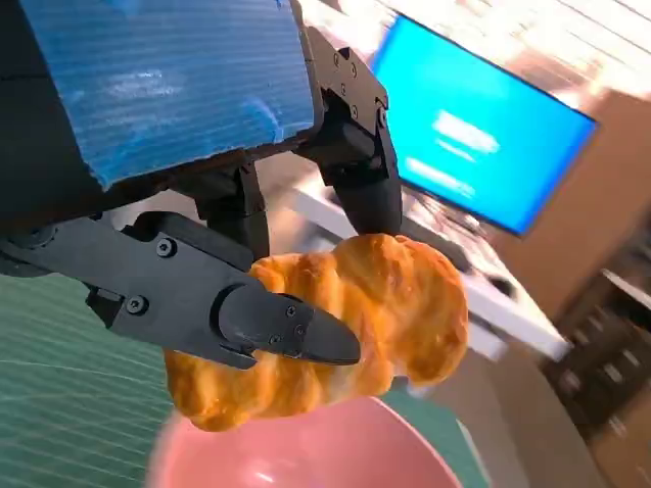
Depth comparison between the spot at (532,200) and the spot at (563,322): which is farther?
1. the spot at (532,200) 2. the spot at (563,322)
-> 2
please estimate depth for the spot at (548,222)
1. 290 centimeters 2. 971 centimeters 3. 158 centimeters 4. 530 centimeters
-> 1
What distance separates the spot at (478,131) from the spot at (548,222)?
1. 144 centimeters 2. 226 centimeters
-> 2
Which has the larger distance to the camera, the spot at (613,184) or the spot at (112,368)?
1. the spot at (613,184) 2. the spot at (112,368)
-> 1
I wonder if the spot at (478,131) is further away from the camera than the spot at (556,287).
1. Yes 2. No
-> 2
